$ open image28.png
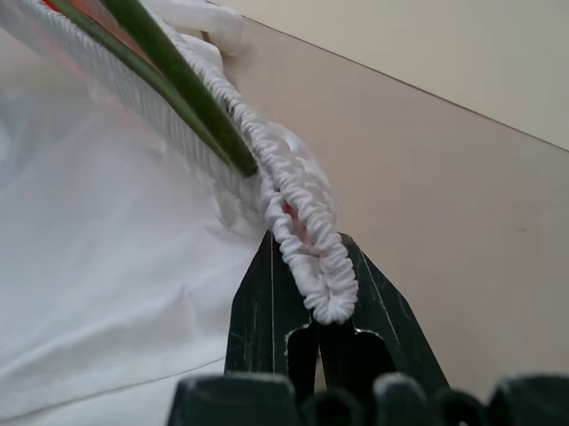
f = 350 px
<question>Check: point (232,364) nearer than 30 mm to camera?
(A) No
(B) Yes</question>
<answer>A</answer>
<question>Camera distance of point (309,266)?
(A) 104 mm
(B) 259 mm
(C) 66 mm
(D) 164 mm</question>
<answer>C</answer>
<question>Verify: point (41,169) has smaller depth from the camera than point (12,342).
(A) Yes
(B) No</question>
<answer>B</answer>
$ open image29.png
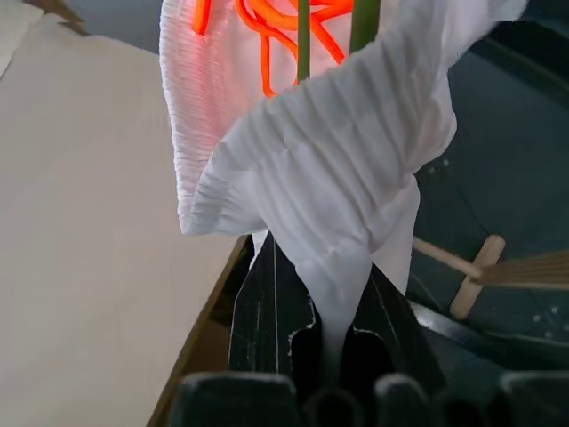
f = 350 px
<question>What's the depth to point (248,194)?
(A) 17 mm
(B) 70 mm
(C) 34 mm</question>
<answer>B</answer>
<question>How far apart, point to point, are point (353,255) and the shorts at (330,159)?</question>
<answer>17 mm</answer>
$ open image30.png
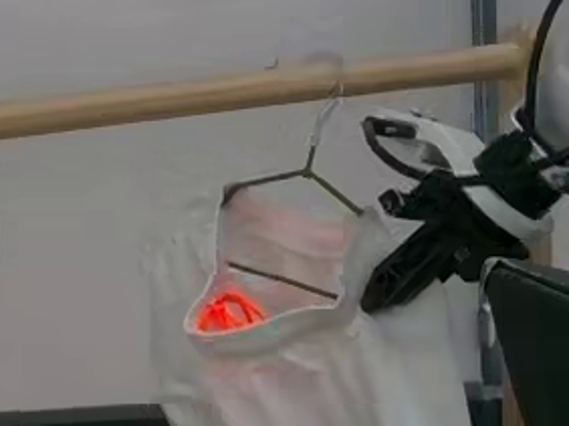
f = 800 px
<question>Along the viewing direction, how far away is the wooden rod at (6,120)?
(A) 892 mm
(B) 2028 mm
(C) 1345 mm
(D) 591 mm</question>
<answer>D</answer>
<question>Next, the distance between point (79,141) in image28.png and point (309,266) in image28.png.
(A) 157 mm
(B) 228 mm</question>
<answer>B</answer>
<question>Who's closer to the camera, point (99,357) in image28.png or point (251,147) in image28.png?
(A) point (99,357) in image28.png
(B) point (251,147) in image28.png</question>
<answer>B</answer>
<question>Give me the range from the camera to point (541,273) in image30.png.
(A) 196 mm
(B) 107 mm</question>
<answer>B</answer>
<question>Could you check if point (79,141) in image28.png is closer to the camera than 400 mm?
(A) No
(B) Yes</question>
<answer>B</answer>
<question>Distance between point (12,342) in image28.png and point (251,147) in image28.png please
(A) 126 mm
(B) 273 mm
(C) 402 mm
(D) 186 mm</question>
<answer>D</answer>
